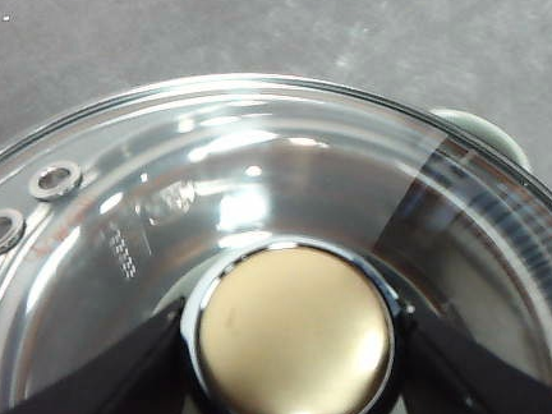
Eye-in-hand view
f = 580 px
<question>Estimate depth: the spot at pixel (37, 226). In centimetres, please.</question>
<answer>18.6 cm</answer>
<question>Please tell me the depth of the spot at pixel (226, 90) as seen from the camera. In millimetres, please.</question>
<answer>216 mm</answer>
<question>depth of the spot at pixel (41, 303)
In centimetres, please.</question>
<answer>18.0 cm</answer>
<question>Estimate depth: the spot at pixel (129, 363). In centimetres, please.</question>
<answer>9.8 cm</answer>
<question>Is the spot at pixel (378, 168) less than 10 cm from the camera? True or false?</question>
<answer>false</answer>
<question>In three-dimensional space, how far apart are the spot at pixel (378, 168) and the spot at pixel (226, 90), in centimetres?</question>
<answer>6.4 cm</answer>
